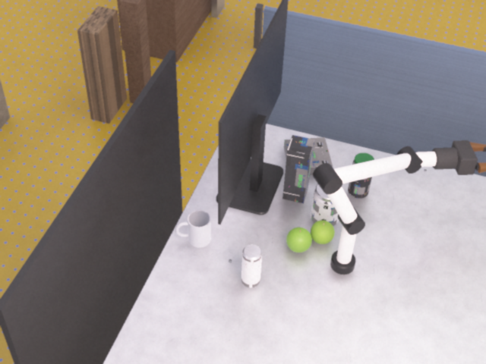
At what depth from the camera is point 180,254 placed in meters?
2.198

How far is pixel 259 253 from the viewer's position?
2.037 meters

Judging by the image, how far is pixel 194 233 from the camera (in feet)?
7.137

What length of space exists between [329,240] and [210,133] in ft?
5.329

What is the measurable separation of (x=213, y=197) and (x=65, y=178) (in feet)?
4.403

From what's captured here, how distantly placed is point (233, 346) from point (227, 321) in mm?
79

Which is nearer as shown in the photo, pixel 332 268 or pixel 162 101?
pixel 332 268

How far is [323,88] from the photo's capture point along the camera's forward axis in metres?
2.871

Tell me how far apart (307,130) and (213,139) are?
0.771 m

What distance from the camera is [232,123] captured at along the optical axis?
193.2cm

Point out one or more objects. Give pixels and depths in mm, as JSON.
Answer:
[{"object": "box", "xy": [298, 168], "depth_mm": 2250}, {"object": "mug", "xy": [197, 228], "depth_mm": 2156}]

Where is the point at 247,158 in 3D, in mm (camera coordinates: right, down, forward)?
(12, -70, 2219)

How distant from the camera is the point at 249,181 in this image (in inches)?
94.34

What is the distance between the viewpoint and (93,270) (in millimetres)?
2305

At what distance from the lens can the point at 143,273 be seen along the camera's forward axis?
110.63 inches

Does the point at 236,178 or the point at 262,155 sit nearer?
the point at 236,178

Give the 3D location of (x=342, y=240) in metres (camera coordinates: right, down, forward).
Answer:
(0.274, 0.163, 2.087)
